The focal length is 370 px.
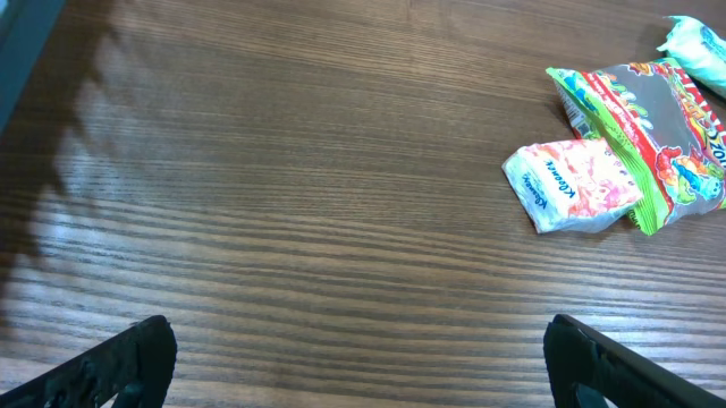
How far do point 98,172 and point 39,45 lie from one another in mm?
99

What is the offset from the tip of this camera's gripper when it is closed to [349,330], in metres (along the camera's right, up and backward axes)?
(-0.007, -0.033, -0.099)

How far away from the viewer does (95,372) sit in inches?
2.69

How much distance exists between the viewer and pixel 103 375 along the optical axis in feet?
0.232

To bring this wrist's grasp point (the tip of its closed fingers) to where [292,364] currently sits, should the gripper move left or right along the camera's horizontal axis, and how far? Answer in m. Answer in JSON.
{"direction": "left", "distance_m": 0.035}

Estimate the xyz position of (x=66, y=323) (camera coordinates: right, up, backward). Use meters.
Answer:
(-0.139, -0.055, -0.169)

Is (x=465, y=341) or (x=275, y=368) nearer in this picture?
(x=275, y=368)

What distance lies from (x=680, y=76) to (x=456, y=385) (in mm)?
320

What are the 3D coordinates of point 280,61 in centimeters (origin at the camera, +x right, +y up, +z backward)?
(-5.9, 10.1, -25.9)

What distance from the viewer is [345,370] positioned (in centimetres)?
18.6

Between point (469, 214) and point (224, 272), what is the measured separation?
0.498ft

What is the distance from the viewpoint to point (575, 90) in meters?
0.264

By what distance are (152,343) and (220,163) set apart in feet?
0.487

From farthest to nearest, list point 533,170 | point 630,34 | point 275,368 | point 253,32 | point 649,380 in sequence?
point 630,34
point 253,32
point 533,170
point 275,368
point 649,380

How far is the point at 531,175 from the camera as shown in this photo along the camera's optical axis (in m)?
0.232

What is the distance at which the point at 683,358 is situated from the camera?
22.9cm

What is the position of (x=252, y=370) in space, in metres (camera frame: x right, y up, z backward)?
(-0.054, -0.080, -0.177)

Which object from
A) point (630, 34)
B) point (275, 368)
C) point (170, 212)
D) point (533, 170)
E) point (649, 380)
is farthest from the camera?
point (630, 34)

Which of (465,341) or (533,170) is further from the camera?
(533,170)

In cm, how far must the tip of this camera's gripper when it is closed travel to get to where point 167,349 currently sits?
4.9

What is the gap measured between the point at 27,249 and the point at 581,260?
31.6 centimetres

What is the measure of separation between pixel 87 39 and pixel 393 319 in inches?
10.22

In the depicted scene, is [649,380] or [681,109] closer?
[649,380]

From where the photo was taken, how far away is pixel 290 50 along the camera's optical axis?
0.266 meters

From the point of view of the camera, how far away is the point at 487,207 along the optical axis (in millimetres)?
244

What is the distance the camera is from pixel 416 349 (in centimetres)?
19.8

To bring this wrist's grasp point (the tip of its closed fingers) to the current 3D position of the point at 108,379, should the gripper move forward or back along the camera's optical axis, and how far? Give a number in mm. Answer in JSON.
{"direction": "back", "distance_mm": 24}
